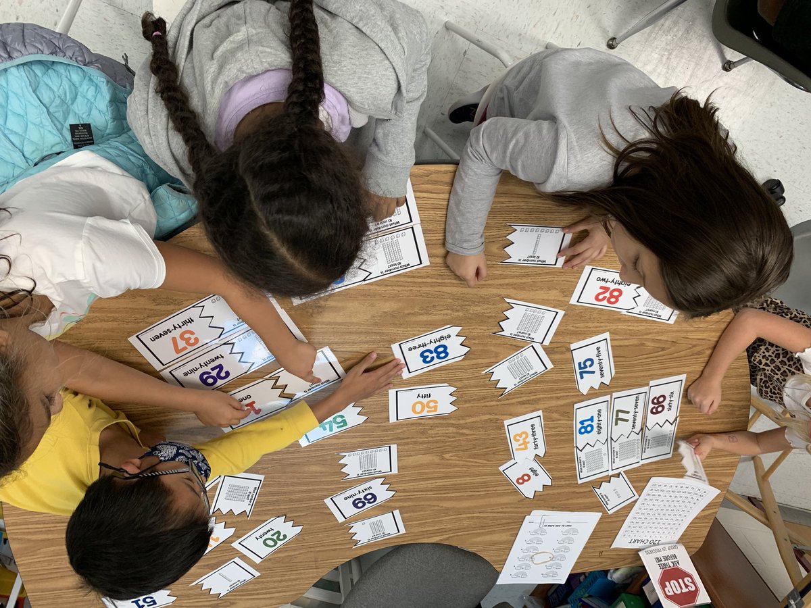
From the gray hoodie located at (547, 133) to the girl with long brown hair located at (623, 180) it is 138 mm.
The gray hoodie located at (547, 133) sits 972 mm from the camera.
The number card located at (194, 331) has a depth from the camera of 1036 mm.
Looking through the camera, the girl with long brown hair located at (623, 180) is about 970 mm away.
Checking the point at (650, 340) against the point at (41, 38), the farther from the camera turns out to be the point at (650, 340).
The direct distance between the number card located at (194, 331) and the card with jagged edge located at (222, 362) works out to 72 mm.
The point at (650, 340) lies at a distance from the point at (678, 199) of about 367 mm.
